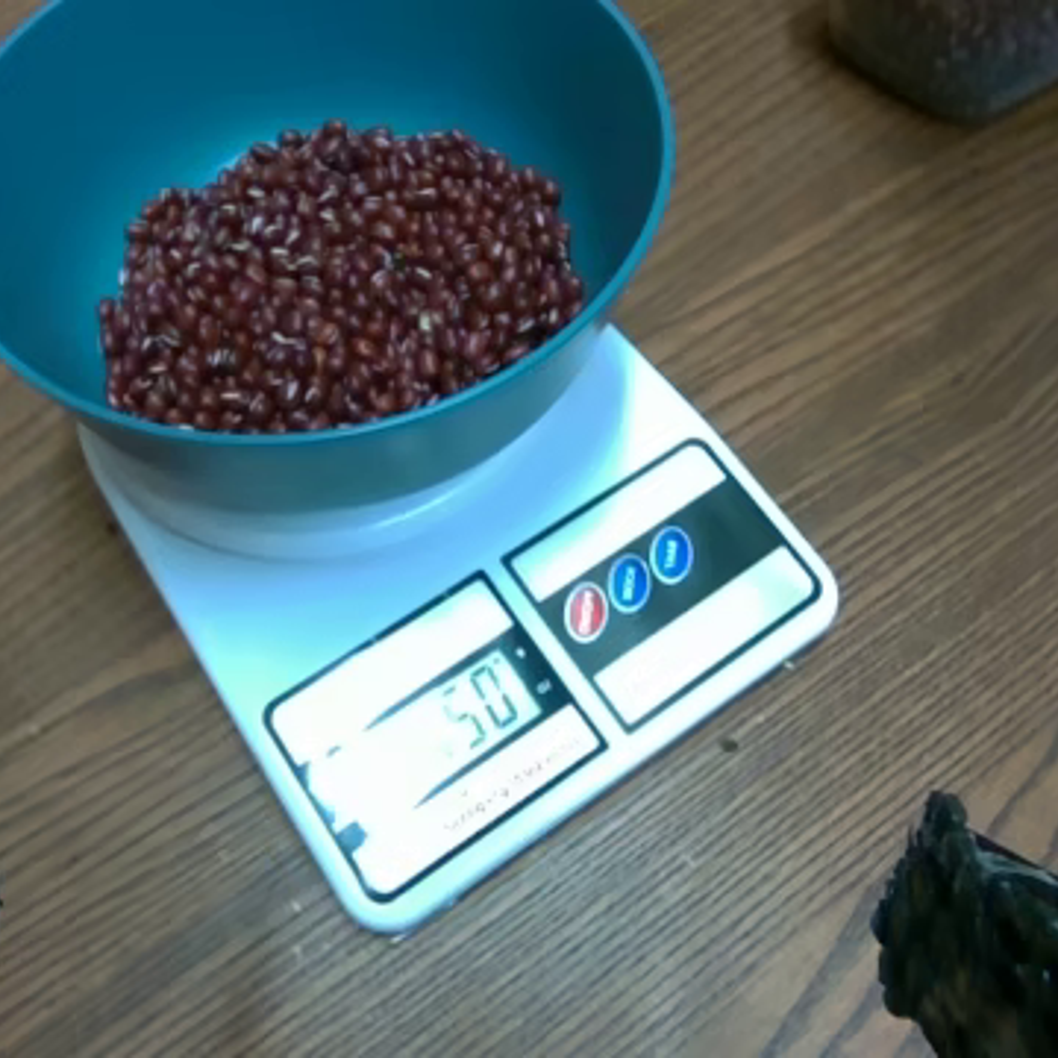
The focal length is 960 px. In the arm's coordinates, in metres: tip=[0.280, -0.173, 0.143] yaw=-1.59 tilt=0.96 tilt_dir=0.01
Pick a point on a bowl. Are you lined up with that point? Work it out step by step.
Bowl: pixel (130, 89)
Going straight down, the gripper lands at: (476, 978)
Gap right in the picture ~ -0.092 m
Gap up in the picture ~ 0.215 m
Picture right, in the arm's axes = (cos(yaw), sin(yaw)) = (cos(-1.59), sin(-1.59)) = (-0.019, -1.000)
Picture up, in the arm's axes = (-sin(yaw), cos(yaw)) = (1.000, -0.019)
Move = gap right * picture right + gap up * picture up = -0.092 * (-0.019, -1.000) + 0.215 * (1.000, -0.019) = (0.217, 0.088) m
Goal = tip + move = (0.280, -0.173) + (0.217, 0.088) = (0.497, -0.085) m
Distance to move = sqrt(0.217**2 + 0.088**2) = 0.234 m
Lined up (within 0.02 m)? 0.234 >= 0.02, so no
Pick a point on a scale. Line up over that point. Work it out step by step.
Scale: pixel (468, 642)
Going straight down, the gripper lands at: (476, 978)
Gap right in the picture ~ -0.001 m
Gap up in the picture ~ 0.077 m
Picture right, in the arm's axes = (cos(yaw), sin(yaw)) = (cos(-1.59), sin(-1.59)) = (-0.019, -1.000)
Picture up, in the arm's axes = (-sin(yaw), cos(yaw)) = (1.000, -0.019)
Move = gap right * picture right + gap up * picture up = -0.001 * (-0.019, -1.000) + 0.077 * (1.000, -0.019) = (0.077, 0.000) m
Goal = tip + move = (0.280, -0.173) + (0.077, 0.000) = (0.357, -0.173) m
Distance to move = sqrt(0.077**2 + 0.000**2) = 0.077 m
Lined up already (within 0.02 m)? 0.077 >= 0.02, so no
